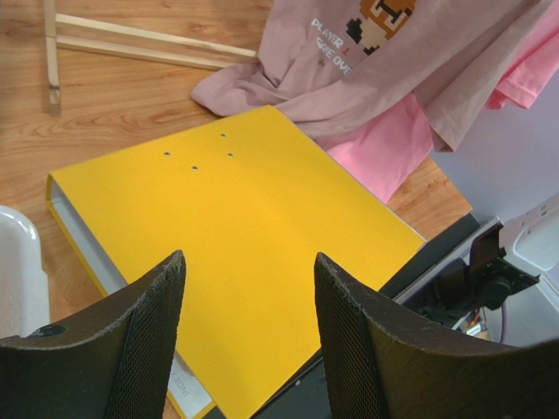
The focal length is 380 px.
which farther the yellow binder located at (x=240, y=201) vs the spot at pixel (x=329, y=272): yellow binder located at (x=240, y=201)
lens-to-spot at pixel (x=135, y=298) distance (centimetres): 9
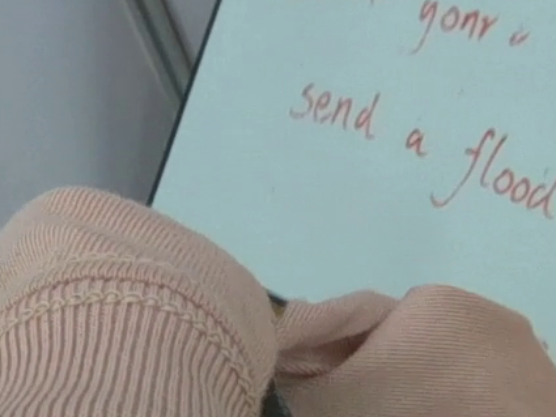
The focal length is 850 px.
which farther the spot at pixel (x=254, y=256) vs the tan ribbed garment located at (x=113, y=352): spot at pixel (x=254, y=256)
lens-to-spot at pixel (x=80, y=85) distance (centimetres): 70
